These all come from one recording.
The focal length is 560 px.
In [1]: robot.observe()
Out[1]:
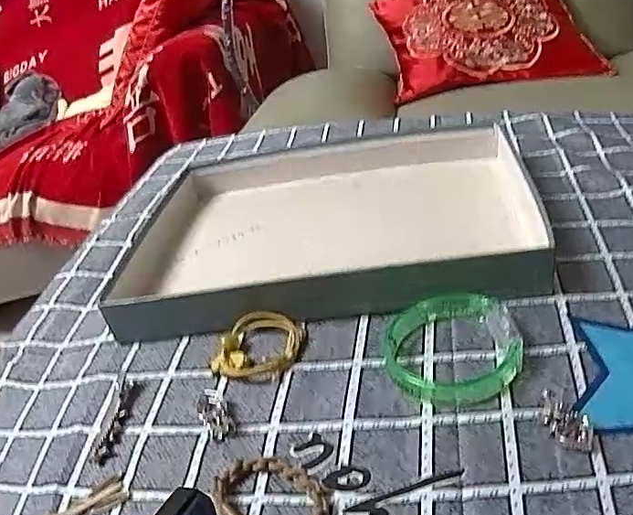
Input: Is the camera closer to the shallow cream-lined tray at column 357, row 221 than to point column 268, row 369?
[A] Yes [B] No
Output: [B] No
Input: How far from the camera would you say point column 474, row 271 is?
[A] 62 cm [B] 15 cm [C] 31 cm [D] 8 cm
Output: [C] 31 cm
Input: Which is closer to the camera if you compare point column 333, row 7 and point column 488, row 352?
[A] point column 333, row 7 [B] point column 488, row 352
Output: [B] point column 488, row 352
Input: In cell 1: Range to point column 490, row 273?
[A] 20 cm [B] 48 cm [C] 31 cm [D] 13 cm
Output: [C] 31 cm
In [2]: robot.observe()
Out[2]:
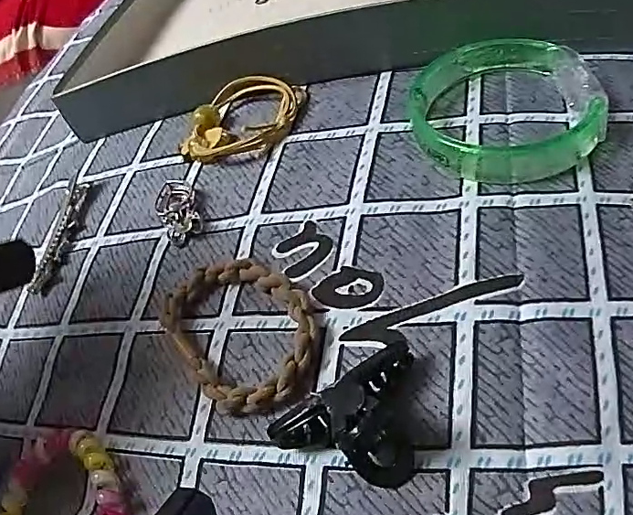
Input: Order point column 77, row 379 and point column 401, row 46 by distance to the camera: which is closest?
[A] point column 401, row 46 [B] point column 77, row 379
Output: [B] point column 77, row 379
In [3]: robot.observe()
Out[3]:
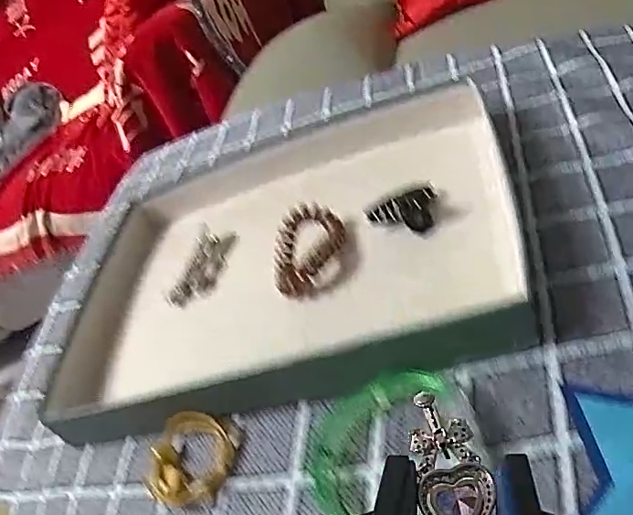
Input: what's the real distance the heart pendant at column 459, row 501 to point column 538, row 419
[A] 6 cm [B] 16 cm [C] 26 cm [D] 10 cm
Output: [D] 10 cm
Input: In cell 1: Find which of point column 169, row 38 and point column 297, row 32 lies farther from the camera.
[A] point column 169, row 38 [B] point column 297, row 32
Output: [B] point column 297, row 32
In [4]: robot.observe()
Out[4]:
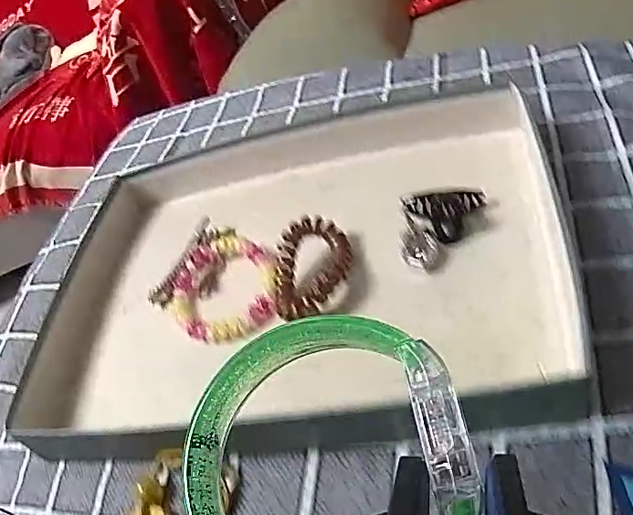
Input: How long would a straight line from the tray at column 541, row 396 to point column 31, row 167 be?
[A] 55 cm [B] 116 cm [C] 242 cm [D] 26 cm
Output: [B] 116 cm
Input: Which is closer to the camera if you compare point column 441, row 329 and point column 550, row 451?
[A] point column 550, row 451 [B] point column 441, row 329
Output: [A] point column 550, row 451
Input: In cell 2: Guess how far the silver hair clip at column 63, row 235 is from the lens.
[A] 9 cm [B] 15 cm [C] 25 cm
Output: [C] 25 cm
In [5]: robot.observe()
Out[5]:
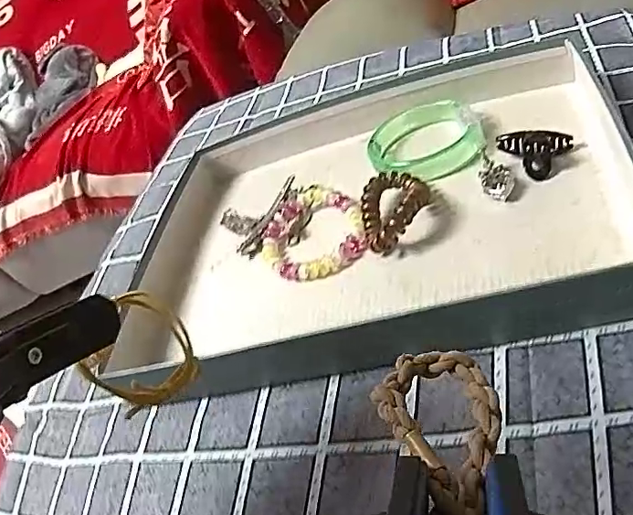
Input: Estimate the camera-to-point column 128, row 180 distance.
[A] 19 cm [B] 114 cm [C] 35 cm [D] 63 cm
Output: [B] 114 cm
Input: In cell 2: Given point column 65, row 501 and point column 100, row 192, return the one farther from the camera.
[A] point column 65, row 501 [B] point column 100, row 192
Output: [B] point column 100, row 192
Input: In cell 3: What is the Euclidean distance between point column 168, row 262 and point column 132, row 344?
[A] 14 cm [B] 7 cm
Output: [B] 7 cm
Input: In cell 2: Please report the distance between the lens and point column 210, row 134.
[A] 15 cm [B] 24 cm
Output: [B] 24 cm
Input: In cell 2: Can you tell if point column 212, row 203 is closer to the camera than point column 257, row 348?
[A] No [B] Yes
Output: [A] No
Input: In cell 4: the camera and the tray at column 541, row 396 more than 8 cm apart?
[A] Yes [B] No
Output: [A] Yes
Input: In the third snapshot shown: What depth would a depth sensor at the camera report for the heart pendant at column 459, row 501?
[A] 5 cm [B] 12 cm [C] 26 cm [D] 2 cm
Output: [B] 12 cm
